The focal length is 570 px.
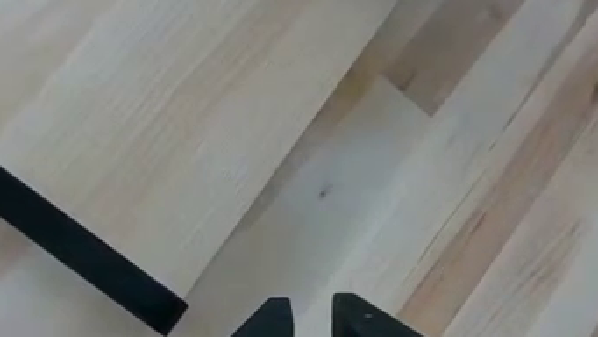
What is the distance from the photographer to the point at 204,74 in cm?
31.2

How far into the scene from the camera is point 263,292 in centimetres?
32.8

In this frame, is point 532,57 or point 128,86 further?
point 532,57

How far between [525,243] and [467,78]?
0.381 ft

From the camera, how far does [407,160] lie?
1.222ft

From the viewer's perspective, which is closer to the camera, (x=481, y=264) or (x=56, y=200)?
(x=56, y=200)

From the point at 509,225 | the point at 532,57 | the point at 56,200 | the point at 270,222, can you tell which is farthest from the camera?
the point at 532,57

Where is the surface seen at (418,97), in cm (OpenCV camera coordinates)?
(7.7, -4.6, 38.7)

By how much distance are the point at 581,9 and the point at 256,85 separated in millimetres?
265

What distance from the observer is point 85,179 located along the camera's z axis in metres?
0.281

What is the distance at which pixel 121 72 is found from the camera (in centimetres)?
30.1

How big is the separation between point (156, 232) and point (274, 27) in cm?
13.4

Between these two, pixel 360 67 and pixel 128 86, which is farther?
pixel 360 67

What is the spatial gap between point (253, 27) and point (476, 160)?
170mm

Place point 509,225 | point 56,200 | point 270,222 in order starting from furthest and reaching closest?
point 509,225
point 270,222
point 56,200

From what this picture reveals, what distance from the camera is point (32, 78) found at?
290 mm

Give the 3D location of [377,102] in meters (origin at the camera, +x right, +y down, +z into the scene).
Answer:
(0.050, -0.042, 0.380)

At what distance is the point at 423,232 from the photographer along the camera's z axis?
36.1 centimetres

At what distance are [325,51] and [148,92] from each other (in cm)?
10.3

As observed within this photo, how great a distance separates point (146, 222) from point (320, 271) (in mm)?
112

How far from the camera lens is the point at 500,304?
1.180ft

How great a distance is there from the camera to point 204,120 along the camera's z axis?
304 mm

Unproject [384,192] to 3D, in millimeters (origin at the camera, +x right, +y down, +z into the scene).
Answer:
(53, 15, 363)
